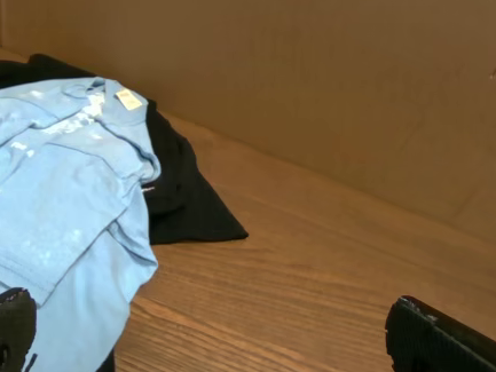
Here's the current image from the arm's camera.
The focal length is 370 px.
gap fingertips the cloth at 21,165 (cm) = 30
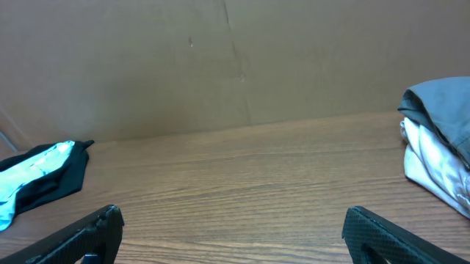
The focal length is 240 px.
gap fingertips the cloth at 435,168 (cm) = 34
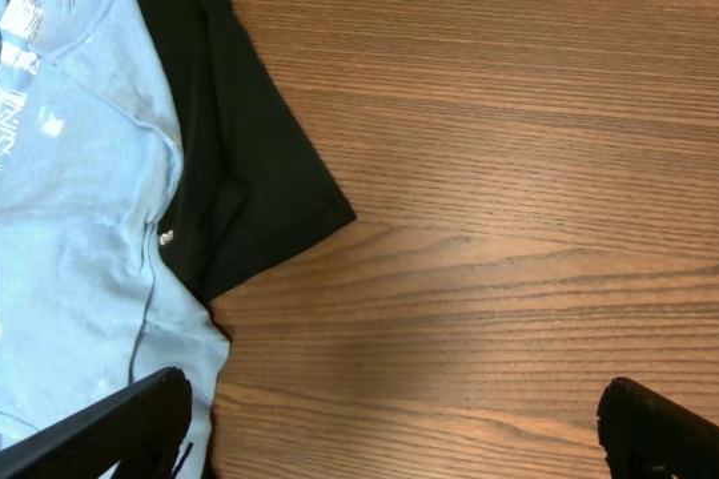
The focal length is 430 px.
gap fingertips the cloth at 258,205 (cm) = 23
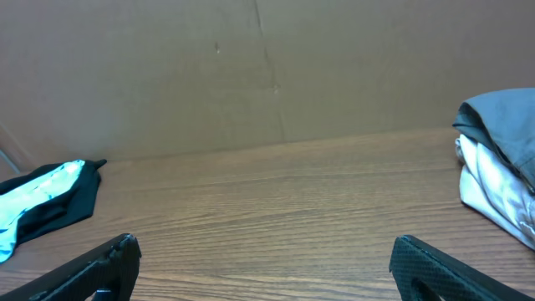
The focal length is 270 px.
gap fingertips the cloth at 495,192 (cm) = 34
